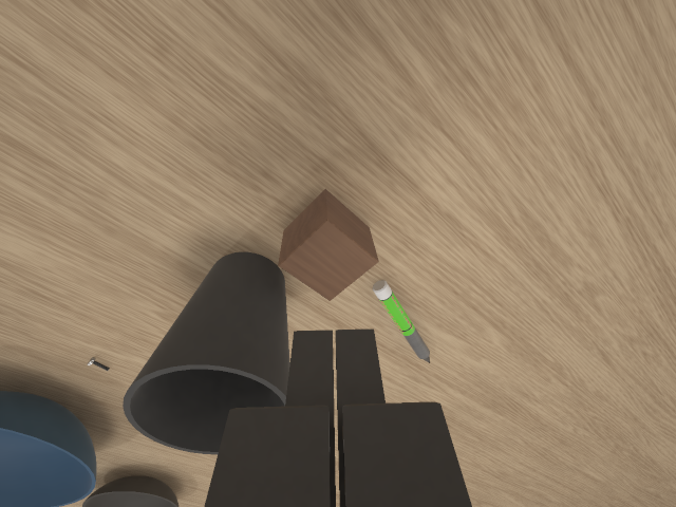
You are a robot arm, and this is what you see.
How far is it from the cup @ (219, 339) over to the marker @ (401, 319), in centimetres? 15.2 cm
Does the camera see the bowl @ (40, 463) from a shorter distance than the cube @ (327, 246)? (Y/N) N
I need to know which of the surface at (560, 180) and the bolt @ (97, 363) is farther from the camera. the bolt @ (97, 363)
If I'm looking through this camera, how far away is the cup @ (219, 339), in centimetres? 14.9 cm
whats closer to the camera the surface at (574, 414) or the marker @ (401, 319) the marker @ (401, 319)
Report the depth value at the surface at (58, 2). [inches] 5.7 in
